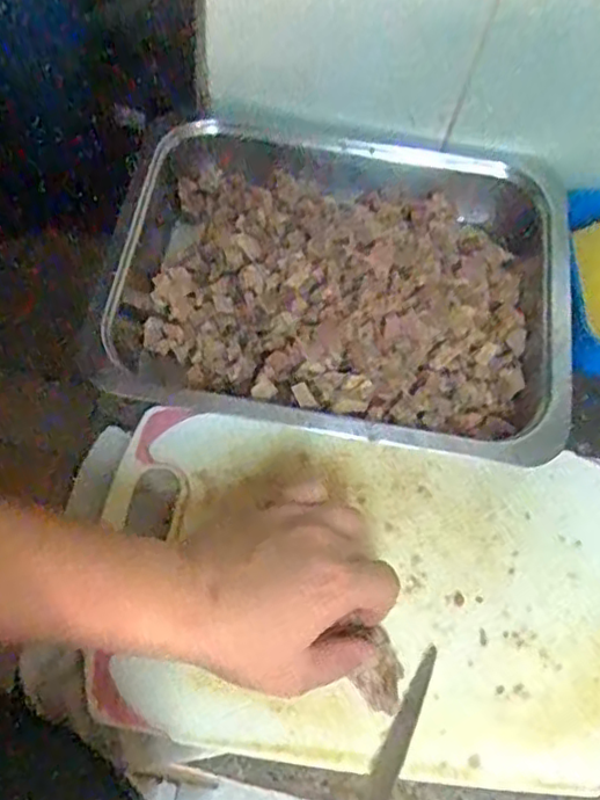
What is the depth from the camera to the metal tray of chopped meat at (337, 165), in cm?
53.9
